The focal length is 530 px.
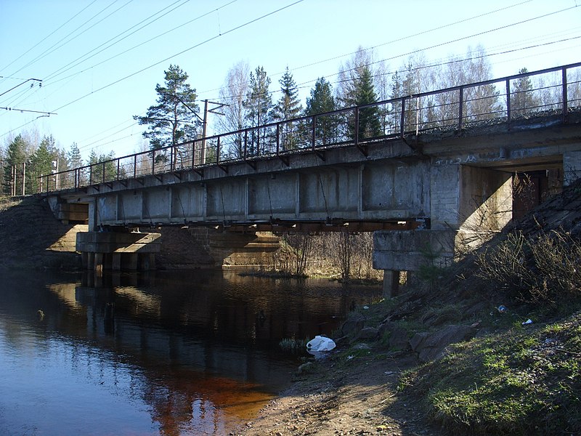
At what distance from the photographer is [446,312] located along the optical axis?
9422 mm

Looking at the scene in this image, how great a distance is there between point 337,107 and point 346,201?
34568 millimetres

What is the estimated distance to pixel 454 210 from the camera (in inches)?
551

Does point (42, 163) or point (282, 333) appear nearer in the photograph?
point (282, 333)

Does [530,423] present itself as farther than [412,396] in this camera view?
No

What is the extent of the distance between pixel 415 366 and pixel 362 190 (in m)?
9.32

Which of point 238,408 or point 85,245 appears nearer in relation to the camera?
point 238,408

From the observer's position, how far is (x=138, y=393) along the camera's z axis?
33.1 feet

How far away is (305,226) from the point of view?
75.6ft

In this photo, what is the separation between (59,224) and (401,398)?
40.1 meters

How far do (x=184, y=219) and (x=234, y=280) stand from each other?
30.1 ft

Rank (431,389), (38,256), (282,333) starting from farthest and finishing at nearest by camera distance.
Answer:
(38,256)
(282,333)
(431,389)

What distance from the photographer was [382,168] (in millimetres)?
16344

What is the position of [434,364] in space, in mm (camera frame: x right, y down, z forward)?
(1926, 1955, 7078)

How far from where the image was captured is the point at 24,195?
4456 centimetres

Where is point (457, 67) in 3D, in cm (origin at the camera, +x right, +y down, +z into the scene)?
(1512, -1360, 4806)

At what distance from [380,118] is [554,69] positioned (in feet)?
95.2

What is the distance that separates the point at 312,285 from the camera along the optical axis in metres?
30.1

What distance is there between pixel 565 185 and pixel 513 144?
5.89 ft

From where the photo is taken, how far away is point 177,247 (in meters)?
42.8

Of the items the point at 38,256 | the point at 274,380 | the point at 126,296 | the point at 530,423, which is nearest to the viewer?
the point at 530,423

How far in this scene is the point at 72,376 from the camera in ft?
37.1

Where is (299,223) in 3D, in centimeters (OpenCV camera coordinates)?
(36, 21, 2075)
